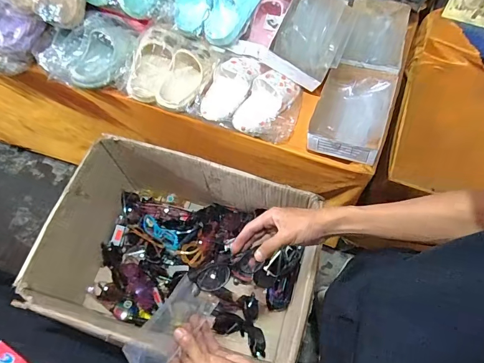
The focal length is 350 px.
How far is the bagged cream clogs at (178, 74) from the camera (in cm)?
87.6
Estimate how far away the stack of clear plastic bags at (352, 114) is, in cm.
83.5
